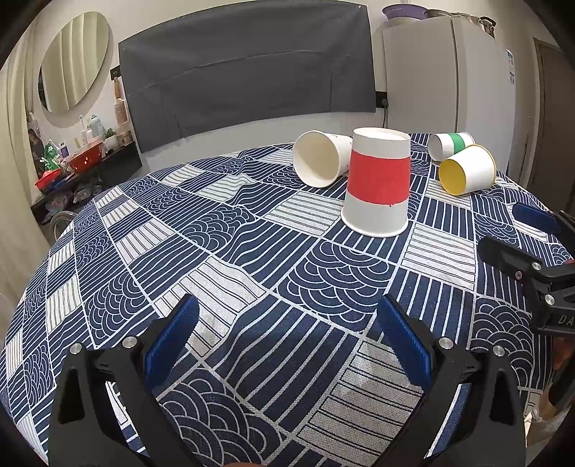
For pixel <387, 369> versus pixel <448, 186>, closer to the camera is pixel <387, 369>.
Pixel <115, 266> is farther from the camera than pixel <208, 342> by 2.7 inches.
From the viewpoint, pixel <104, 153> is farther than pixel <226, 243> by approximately 18.0 inches.
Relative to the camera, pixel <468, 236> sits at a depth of 7.1 inches.
